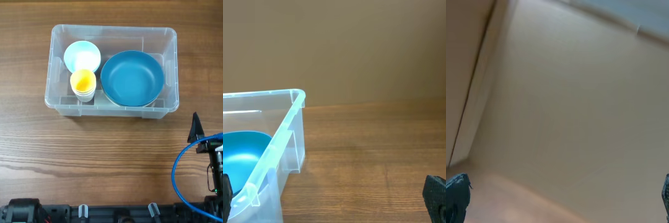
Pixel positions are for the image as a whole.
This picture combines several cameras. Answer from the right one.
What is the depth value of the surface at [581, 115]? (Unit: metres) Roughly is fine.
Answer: It's roughly 0.78 metres from the lens.
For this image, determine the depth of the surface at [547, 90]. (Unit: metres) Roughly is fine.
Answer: Somewhere near 0.81 metres.
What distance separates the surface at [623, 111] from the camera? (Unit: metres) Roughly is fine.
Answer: Around 0.74 metres.
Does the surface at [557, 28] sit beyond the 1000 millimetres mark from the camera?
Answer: no
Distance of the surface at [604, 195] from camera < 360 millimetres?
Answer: no
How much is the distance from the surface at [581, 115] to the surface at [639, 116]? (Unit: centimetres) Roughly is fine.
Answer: Straight line: 21 centimetres.
